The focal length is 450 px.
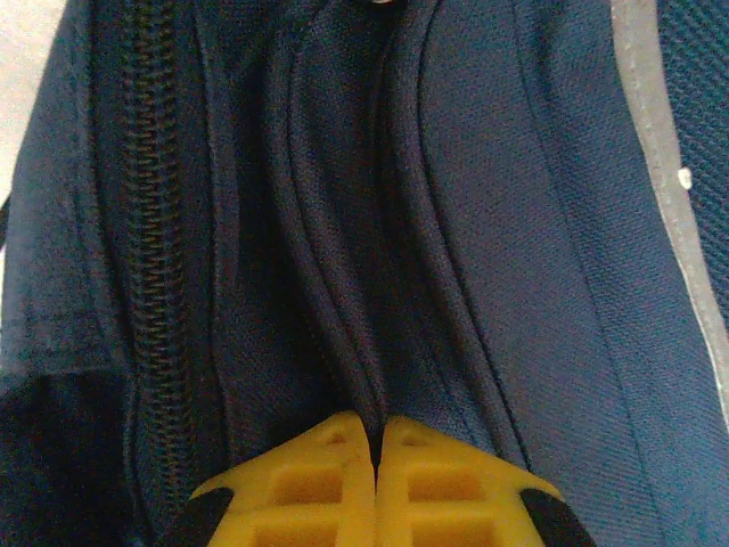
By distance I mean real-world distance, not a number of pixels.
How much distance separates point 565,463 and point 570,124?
8.3 centimetres

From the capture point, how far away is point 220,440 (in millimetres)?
92

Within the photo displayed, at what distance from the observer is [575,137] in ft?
0.346

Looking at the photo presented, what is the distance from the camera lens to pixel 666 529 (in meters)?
0.121

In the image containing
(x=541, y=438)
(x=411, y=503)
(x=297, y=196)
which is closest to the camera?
(x=411, y=503)

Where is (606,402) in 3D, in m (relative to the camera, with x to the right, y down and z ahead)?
(0.062, 0.032, 0.114)

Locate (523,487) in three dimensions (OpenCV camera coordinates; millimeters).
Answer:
(23, 30, 65)

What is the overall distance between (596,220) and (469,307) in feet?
0.133

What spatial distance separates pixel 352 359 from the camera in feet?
0.304

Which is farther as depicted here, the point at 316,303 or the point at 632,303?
the point at 632,303

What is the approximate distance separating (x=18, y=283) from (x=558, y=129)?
0.120m

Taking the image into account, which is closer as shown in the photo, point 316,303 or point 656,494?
point 316,303

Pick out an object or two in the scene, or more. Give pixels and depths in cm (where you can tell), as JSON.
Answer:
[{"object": "backpack", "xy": [501, 251], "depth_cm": 10.3}, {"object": "closed zipper", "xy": [154, 285]}]

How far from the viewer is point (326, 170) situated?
0.308 feet

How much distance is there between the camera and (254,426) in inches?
3.75

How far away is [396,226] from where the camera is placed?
9.8cm

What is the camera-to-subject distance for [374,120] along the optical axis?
0.316 feet

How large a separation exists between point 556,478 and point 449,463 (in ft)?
0.190
